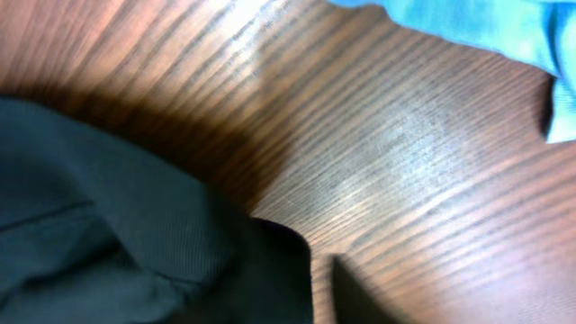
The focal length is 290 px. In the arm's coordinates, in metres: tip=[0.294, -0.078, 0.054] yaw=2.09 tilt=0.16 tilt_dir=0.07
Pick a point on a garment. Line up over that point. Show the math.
Garment: at (523, 28)
Going straight down, the gripper lands at: (295, 162)
Error right in the picture ≈ 0.080 m
Error up in the picture ≈ 0.065 m
Picture right, in the arm's axes = (cos(yaw), sin(yaw)) = (cos(2.09), sin(2.09)) = (-0.496, 0.868)
Picture up, in the arm's axes = (-sin(yaw), cos(yaw)) = (-0.868, -0.496)
Move = error right · picture right + error up · picture up = 0.080 · (-0.496, 0.868) + 0.065 · (-0.868, -0.496) = (-0.096, 0.037) m
New position = tip + move = (0.294, -0.078) + (-0.096, 0.037) = (0.198, -0.041) m
Distance to move = √((-0.096)² + 0.037²) = 0.103 m
Lined up already (within 0.02 m)? 0.103 ≥ 0.02, so no
